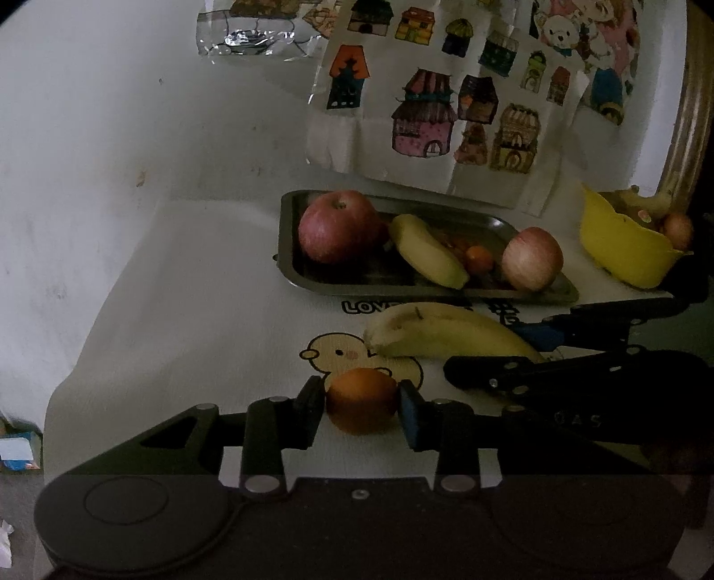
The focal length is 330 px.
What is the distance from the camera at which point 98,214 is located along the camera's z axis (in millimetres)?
324

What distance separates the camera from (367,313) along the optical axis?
0.789ft

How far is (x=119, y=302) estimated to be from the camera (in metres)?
0.203

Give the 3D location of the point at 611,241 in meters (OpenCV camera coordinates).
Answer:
(0.357, -0.094, 0.374)

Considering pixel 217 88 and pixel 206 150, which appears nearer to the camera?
pixel 217 88

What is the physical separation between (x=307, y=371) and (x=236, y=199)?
27.4 centimetres

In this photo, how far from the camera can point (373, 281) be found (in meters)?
0.274

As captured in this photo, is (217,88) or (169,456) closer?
(169,456)

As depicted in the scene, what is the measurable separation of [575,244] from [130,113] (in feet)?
2.231

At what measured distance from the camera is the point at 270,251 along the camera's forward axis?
0.943 ft

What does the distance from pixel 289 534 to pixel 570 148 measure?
0.578 meters

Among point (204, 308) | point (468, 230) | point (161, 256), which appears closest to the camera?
point (204, 308)

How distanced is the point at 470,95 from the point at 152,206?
41.4 centimetres

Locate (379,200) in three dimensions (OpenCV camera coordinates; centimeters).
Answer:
(2.3, -13.1, 39.8)

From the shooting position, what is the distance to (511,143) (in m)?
0.387

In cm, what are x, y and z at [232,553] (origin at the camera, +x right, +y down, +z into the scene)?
(-2.0, 3.8, 3.9)

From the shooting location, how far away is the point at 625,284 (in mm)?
398

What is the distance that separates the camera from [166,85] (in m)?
0.264

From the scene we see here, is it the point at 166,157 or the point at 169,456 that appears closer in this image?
the point at 169,456

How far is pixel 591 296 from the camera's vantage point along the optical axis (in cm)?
34.0

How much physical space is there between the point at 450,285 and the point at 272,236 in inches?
6.76

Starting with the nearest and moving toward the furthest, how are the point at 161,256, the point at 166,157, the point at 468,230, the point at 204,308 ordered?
1. the point at 204,308
2. the point at 161,256
3. the point at 166,157
4. the point at 468,230

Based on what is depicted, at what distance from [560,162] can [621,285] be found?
8.40 inches
